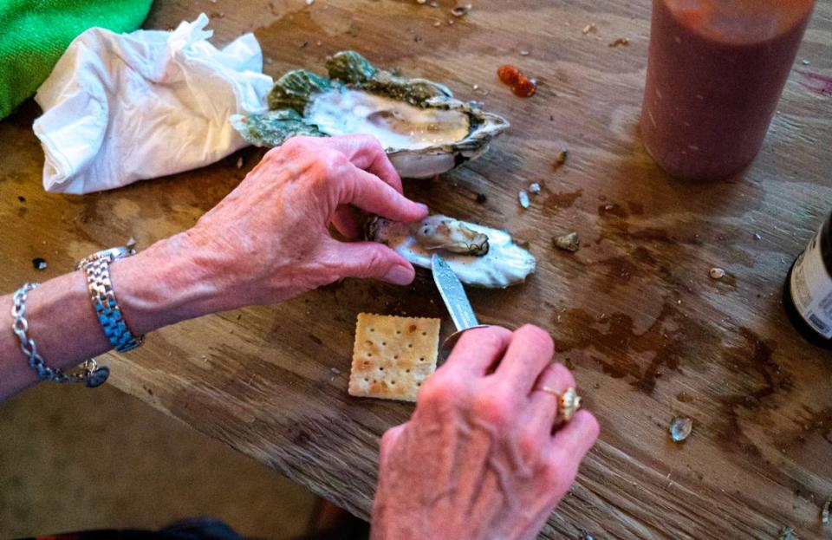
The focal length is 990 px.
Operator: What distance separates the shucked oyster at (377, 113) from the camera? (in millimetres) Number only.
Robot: 642
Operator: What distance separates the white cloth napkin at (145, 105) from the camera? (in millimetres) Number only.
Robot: 651
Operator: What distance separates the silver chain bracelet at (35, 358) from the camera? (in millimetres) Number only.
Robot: 530
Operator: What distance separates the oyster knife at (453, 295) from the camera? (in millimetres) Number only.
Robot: 577
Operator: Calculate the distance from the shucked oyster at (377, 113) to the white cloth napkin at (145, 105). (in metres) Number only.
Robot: 0.15
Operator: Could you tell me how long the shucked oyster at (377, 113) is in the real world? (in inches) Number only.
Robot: 7
